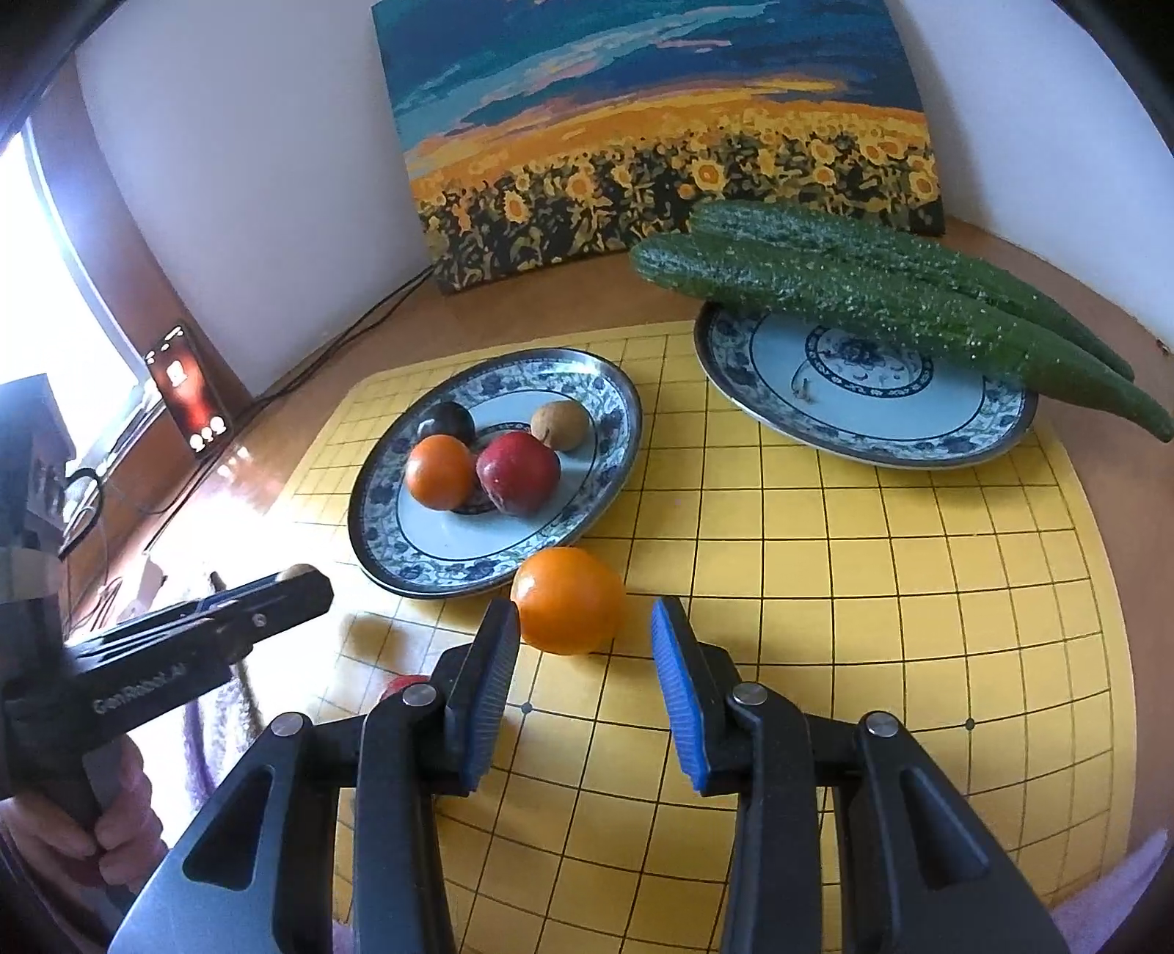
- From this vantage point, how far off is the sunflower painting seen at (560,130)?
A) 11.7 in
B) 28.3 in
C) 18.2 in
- A
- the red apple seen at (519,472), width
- 1.2 in
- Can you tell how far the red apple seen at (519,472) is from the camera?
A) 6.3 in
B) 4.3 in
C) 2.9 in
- A
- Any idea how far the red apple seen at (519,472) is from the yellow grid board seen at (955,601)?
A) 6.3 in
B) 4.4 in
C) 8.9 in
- A
